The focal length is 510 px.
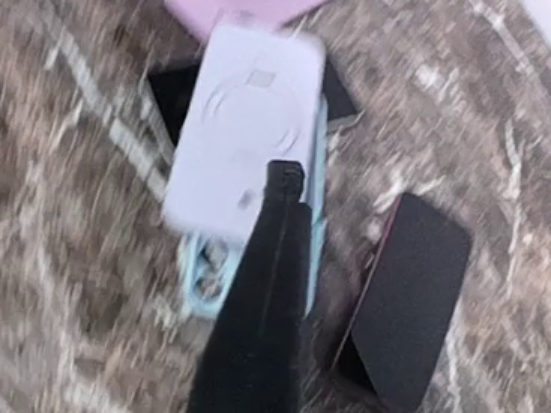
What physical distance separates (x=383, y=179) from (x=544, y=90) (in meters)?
0.27

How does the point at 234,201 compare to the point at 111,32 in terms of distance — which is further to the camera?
the point at 111,32

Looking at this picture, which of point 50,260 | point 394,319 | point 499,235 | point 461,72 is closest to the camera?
point 50,260

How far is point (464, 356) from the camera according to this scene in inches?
13.37

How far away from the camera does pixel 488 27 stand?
1.600ft

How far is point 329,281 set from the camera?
0.32 m

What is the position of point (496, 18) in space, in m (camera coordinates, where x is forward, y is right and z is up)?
(0.501, 0.242, 0.201)

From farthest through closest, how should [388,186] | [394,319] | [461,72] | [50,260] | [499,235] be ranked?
[461,72], [499,235], [388,186], [394,319], [50,260]

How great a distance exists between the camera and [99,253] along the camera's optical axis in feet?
0.88

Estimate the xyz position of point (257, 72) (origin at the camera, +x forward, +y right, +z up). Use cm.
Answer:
(31.4, -1.0, 8.3)

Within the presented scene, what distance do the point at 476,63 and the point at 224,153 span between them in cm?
29.7

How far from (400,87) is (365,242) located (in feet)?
0.46

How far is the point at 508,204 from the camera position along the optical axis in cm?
40.6

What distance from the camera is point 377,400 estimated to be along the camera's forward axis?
11.73 inches

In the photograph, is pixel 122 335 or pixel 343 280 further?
pixel 343 280

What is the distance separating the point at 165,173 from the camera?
0.30 m

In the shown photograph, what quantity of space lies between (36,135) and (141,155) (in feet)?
0.21

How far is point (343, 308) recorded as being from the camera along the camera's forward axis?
31.5cm

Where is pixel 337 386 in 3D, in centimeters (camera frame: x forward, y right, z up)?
(29.6, 3.9, -10.7)

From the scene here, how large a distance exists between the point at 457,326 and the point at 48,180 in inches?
11.25

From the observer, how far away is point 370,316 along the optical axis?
311 mm

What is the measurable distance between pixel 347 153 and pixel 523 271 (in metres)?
0.18

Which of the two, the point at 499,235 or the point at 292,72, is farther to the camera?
the point at 499,235
